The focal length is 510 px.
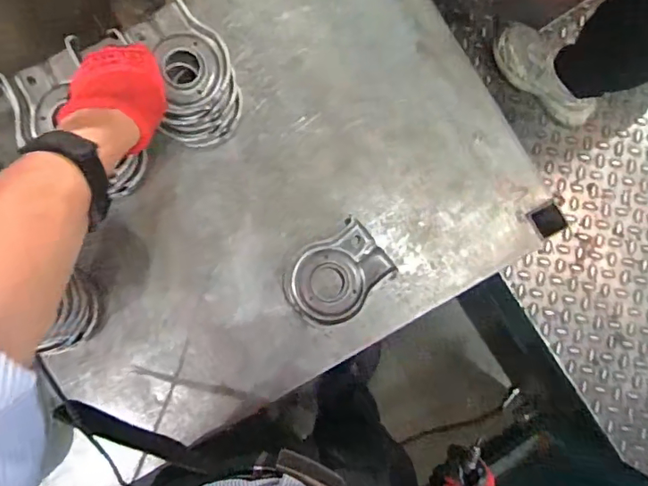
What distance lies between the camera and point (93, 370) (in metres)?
0.610

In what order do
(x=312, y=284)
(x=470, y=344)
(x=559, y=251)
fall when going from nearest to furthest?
(x=312, y=284), (x=559, y=251), (x=470, y=344)

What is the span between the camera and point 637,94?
3.583 ft

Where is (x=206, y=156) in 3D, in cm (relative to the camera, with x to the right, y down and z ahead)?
(-14.7, -10.8, 63.2)

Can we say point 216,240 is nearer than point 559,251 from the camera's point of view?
Yes

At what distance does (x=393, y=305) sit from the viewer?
620 millimetres

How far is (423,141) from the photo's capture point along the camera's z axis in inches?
25.22

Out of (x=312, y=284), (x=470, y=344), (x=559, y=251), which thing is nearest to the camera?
(x=312, y=284)

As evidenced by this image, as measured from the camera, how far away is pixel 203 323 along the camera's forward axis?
0.629 metres

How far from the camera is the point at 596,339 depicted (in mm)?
1041

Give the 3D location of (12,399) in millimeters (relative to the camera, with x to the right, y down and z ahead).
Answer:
(-147, 74, 239)

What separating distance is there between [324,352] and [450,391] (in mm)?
869

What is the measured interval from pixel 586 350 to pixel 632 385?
0.369 feet

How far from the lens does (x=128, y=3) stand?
1.253 m

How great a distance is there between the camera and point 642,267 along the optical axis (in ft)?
3.458

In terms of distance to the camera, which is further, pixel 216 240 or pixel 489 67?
pixel 489 67

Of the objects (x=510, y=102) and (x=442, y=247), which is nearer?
(x=442, y=247)

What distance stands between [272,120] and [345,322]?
0.269 meters

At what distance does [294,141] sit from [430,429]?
998mm

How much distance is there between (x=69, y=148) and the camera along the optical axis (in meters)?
0.357

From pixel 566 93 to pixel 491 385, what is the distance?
2.444 feet

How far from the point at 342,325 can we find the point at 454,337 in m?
0.854

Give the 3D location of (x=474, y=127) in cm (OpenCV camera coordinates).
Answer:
(18.8, -14.4, 63.3)
